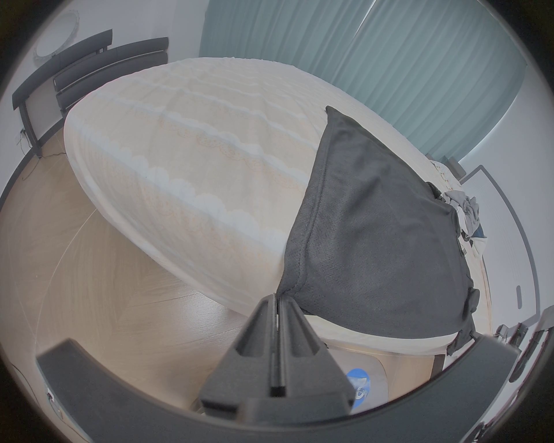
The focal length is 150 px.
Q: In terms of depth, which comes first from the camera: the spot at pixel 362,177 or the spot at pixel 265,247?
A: spot at pixel 265,247
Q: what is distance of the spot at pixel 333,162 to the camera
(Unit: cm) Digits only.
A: 17
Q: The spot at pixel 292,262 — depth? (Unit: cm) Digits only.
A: 11
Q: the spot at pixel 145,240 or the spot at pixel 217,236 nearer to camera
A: spot at pixel 217,236
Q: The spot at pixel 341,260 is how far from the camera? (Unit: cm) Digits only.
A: 12
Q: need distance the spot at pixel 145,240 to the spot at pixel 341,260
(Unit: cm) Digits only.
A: 26
